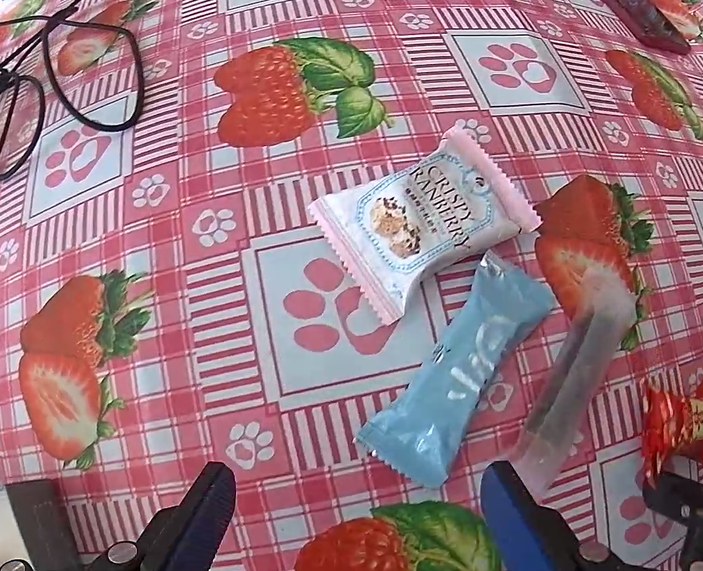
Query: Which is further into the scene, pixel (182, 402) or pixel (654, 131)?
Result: Pixel (654, 131)
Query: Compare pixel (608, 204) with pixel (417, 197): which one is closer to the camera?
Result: Pixel (417, 197)
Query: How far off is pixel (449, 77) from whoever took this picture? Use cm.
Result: 20.1 cm
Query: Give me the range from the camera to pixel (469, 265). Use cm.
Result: 16.9 cm
